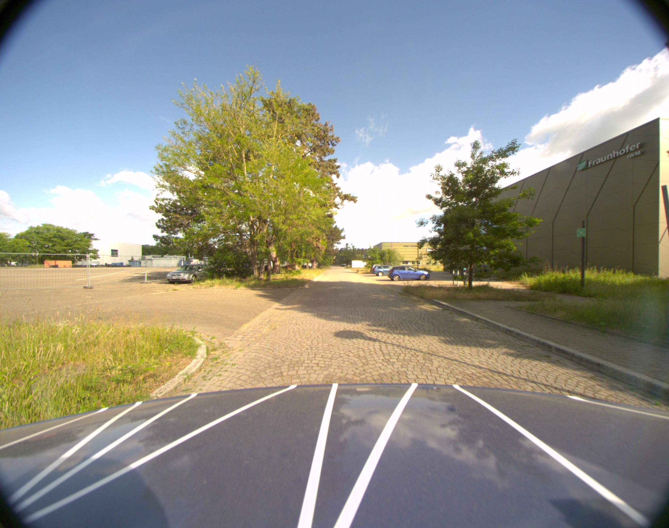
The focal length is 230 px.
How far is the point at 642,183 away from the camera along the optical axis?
1452 cm

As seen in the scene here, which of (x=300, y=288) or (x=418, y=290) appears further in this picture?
(x=300, y=288)

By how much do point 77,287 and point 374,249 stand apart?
37120mm

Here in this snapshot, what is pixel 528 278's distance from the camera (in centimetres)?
1779

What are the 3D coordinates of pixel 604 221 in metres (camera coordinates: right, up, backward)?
(19.01, 3.22, -16.61)

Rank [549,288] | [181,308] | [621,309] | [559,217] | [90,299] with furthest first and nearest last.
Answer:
[559,217] → [549,288] → [90,299] → [181,308] → [621,309]

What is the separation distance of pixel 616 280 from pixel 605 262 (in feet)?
15.6

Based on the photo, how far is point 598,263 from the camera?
16996mm

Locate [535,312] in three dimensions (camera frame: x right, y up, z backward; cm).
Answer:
(607, -141, -715)

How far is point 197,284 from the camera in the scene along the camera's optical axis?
15.8 meters

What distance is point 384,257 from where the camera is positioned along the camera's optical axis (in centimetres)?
7900

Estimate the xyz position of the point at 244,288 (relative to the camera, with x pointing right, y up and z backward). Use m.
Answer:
(-5.57, -1.31, -14.34)

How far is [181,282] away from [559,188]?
102ft

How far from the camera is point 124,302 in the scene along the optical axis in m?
10.0

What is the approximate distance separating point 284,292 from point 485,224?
11.1 metres

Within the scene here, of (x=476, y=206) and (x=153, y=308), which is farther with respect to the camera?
(x=476, y=206)

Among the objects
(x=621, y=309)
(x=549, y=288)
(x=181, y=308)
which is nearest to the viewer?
(x=621, y=309)

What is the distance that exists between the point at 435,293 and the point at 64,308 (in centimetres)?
1466

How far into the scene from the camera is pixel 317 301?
10689 mm

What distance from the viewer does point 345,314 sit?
7.66m

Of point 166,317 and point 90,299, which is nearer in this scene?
point 166,317

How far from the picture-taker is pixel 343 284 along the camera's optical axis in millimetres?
19001

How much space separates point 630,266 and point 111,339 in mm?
25157
